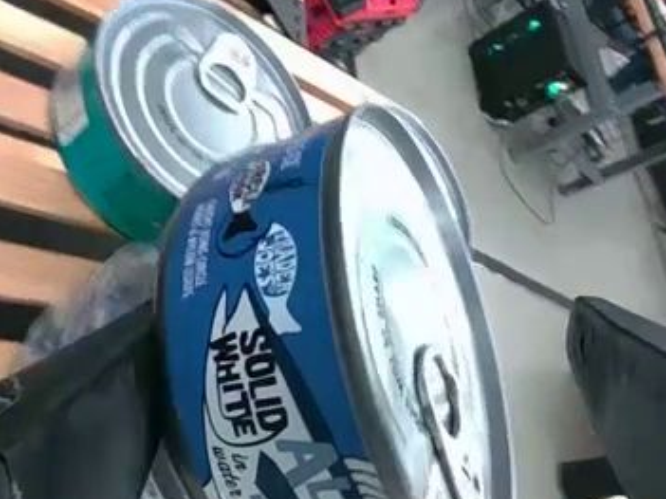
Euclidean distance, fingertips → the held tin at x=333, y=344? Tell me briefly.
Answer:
Distance is 3.2 centimeters.
